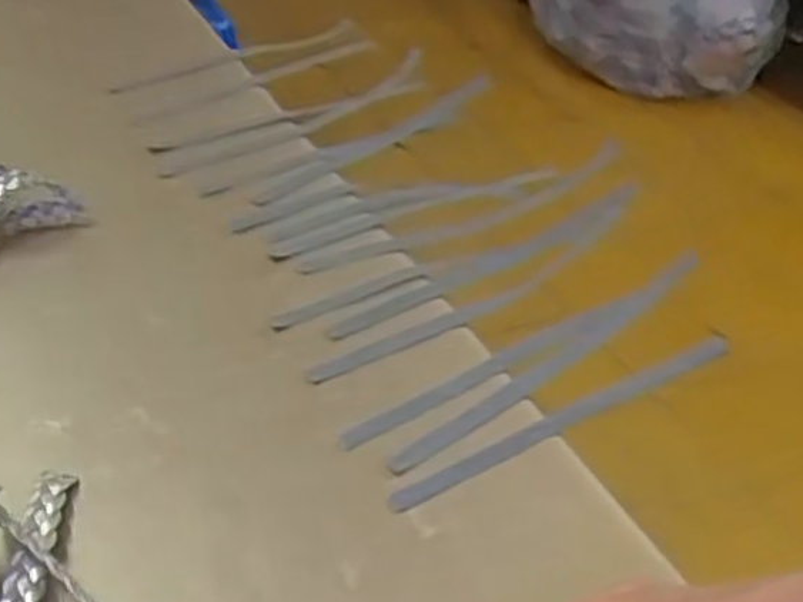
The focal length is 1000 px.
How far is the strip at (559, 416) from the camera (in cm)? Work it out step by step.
Edges: (389, 504), (727, 341)
Actual size: about 13.9 cm
Apparent size = sqrt((727 - 389)^2 + (504 - 341)^2) = 375 px
Distance from the camera = focal length * actual size / apparent size = 1000 * 13.9 / 375 = 37.1 cm
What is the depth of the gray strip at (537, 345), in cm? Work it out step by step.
Edges: (346, 448), (695, 263)
Actual size: about 15.8 cm
Apparent size = sqrt((695 - 346)^2 + (448 - 263)^2) = 395 px
Distance from the camera = focal length * actual size / apparent size = 1000 * 15.8 / 395 = 40.0 cm
